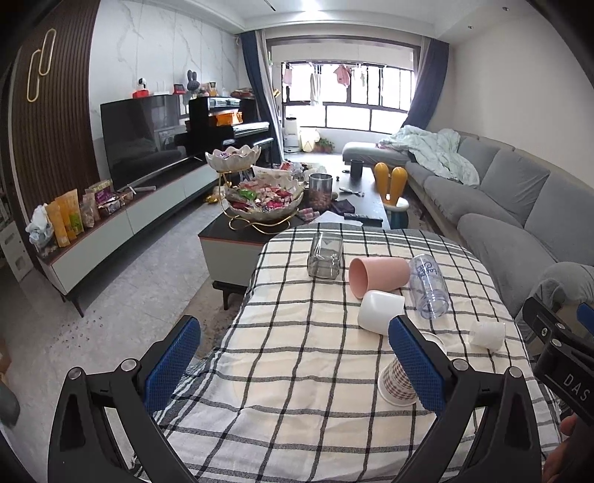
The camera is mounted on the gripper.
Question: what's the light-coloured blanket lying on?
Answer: The blanket is lying on the grey sofa.

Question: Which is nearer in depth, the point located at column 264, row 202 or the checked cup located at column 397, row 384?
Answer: the checked cup

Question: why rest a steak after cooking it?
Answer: Resting lets the juices settle back into the meat, so less runs out when you cut it.

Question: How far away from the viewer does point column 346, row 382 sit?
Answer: 0.272 m

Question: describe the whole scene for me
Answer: It's a living room with a long grey sectional sofa on the right, a TV on a low cabinet on the left and a bright window at the back. In front is a table with a checked cloth and several cups on it, some lying on their sides. Black gripper arms with blue pads reach in from the bottom of the frame.

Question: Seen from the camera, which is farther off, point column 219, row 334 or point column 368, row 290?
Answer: point column 219, row 334

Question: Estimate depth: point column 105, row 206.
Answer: 1.034 m

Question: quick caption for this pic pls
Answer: A gripper's view of assorted cups on a checked tablecloth in a living room.

